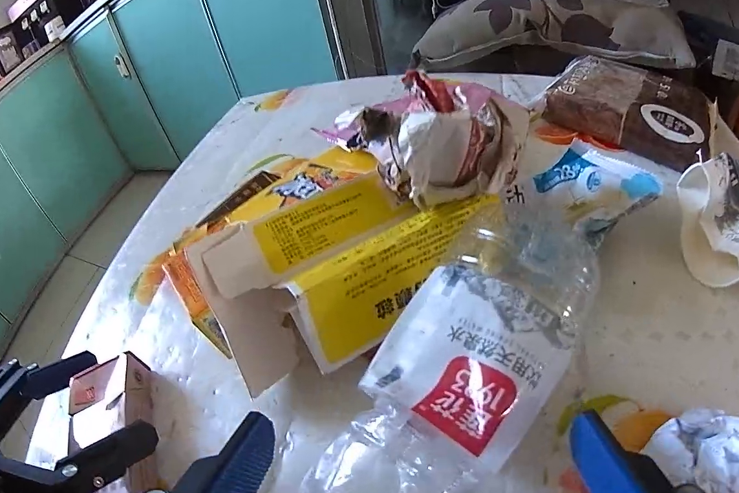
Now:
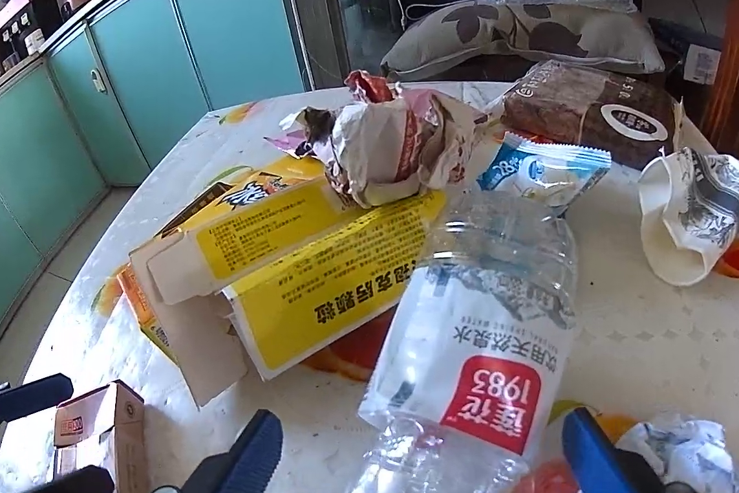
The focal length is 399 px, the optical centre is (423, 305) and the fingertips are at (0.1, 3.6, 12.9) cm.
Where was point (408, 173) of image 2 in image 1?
[468, 178]
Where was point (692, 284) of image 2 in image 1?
[727, 286]
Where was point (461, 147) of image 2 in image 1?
[517, 152]
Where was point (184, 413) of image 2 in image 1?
[234, 402]
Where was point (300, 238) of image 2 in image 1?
[357, 233]
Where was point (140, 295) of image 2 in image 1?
[190, 287]
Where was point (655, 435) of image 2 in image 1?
[686, 429]
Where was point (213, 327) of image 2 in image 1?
[268, 319]
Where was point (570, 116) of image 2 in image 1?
[611, 114]
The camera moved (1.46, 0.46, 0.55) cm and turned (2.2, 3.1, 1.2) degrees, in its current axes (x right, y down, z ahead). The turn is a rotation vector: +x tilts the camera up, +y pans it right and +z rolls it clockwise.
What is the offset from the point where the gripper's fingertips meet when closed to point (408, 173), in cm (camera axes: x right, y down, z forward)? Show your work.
Match in image 1: (468, 178)
Lens distortion: small
With the camera's turn undone = (468, 178) rotated by (-2.2, -3.1, -1.2) degrees = (443, 195)
Disparity in x = 443 - 408 = 35 px
Pixels from centre = 443 - 423 = 20 px
Depth = (focal length * move right - pixels from centre * move ahead) / disparity = (399 * 1.46 - 20 * 0.55) / 35 = (582.54 - 11) / 35 = 571.54 / 35 = 16.3 cm
Right of the camera: about -0.6 cm
Down from the camera: about -5.6 cm
From the fingertips = (right, down, depth) - fingertips = (-0.6, -5.6, 16.3) - (0.1, 3.6, 12.9) = (-0.7, -9.2, 3.4) cm
Between the fingers? no
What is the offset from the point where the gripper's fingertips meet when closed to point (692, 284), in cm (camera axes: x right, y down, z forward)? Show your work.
Match in image 1: (727, 286)
Lens distortion: too large to triangulate
Depth by eye: about 18.2 cm
Right of the camera: about 14.7 cm
Down from the camera: about -1.1 cm
From the fingertips = (right, down, depth) - fingertips = (14.7, -1.1, 18.2) - (0.1, 3.6, 12.9) = (14.6, -4.7, 5.3) cm
Between the fingers? no
